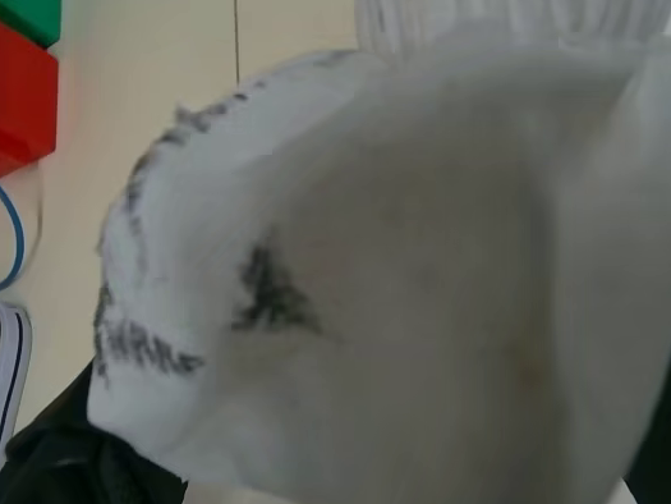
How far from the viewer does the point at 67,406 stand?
0.216ft

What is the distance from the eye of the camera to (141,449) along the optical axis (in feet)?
0.22

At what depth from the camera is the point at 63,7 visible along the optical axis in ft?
1.69

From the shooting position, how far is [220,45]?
376 mm

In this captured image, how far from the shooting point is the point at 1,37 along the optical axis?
17.64 inches

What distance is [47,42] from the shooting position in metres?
0.50

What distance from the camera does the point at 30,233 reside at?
44.8cm

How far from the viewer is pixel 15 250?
45.0 centimetres

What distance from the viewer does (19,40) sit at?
0.46 m
